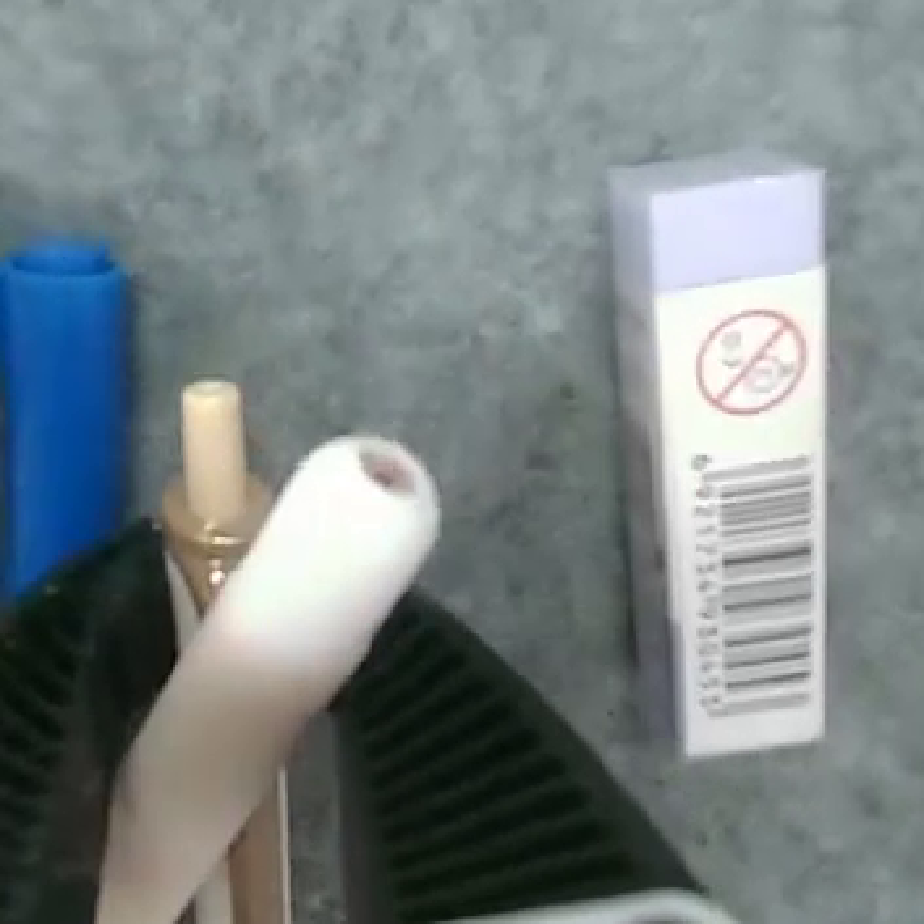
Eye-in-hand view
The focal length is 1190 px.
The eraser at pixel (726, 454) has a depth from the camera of 11.1 cm.
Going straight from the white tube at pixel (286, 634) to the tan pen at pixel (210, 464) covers 2.3 cm.
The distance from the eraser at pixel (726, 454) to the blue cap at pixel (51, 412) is 6.4 cm.
